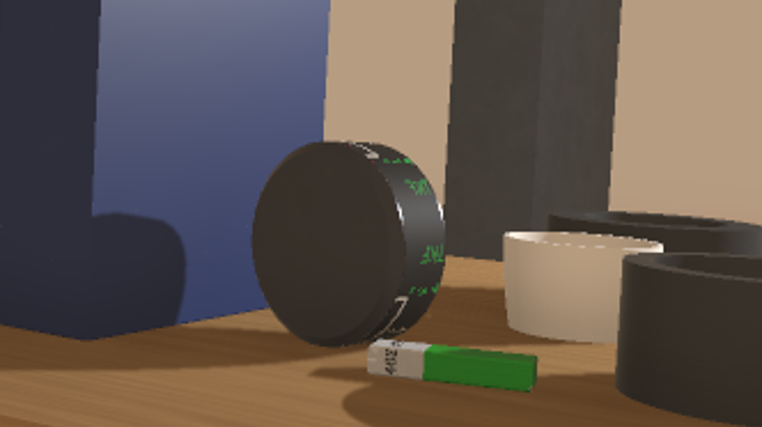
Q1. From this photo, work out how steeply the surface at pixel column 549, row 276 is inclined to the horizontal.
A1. 86°.

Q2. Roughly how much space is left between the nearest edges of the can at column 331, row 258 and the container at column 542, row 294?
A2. 0.07 meters.

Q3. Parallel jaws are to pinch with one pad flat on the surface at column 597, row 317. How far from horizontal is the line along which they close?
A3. 9°.

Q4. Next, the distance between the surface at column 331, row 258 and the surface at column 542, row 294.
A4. 0.12 meters.

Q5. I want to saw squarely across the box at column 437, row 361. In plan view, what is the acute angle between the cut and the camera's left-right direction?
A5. 77°.

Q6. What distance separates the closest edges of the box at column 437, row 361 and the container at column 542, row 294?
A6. 0.10 meters.

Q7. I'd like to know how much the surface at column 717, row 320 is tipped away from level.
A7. 90°.

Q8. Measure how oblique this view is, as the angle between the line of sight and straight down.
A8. 86°.

